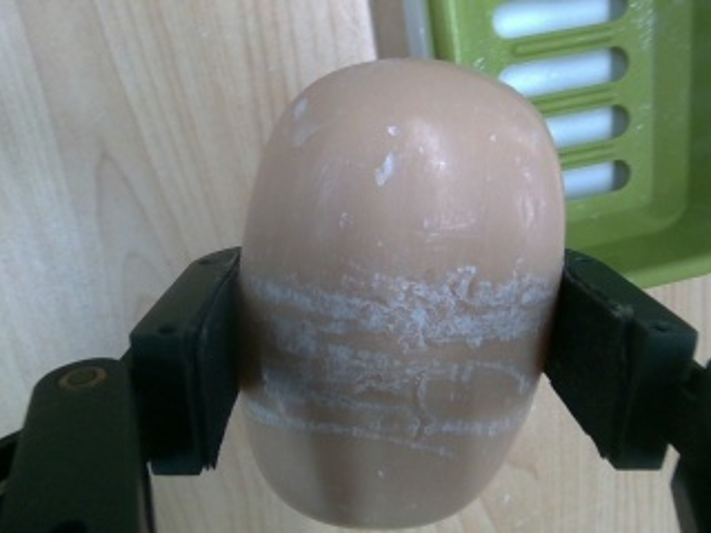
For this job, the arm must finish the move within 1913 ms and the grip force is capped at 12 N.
How do the beige oval soap bar located at column 403, row 289 and the green slotted soap dish located at column 694, row 134 compare, which is closer to the camera?

the beige oval soap bar

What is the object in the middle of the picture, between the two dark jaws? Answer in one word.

Soap

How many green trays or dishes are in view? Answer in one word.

One

Is the separation between pixel column 518, row 227 and the camera under 10cm?

yes

So which is further, pixel column 276, row 320 or the wooden table located at column 61, row 143?

the wooden table located at column 61, row 143

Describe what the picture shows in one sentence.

A black gripper holds a worn, beige, rounded bar with whitish marks above a pale wooden surface, with a green slotted dish at the upper right.

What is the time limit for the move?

1913 ms

